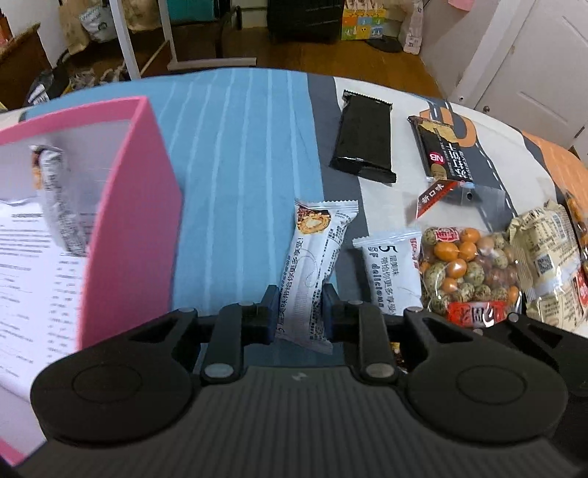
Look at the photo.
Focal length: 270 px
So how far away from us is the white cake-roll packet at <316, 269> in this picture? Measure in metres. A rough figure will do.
0.16 metres
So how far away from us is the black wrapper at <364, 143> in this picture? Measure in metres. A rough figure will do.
0.24 metres
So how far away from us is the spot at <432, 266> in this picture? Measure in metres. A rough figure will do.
0.18 metres
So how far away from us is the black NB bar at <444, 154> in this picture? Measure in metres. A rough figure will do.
0.24 metres
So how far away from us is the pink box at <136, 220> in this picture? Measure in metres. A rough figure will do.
0.12 metres
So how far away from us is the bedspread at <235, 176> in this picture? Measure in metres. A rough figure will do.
0.23 metres
